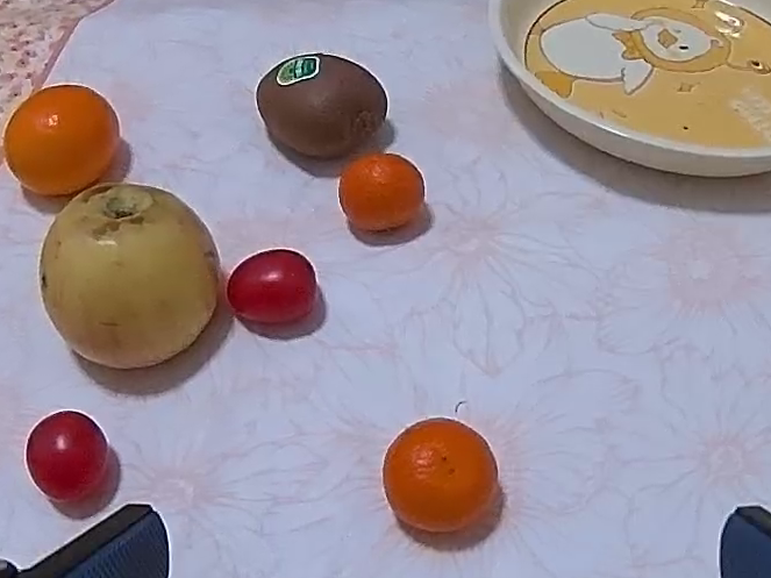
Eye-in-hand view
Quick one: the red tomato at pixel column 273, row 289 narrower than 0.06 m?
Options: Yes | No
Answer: Yes
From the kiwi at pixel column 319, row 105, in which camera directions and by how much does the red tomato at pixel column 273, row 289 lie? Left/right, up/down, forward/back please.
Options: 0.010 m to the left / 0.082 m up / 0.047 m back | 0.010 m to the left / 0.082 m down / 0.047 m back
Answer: 0.010 m to the left / 0.082 m down / 0.047 m back
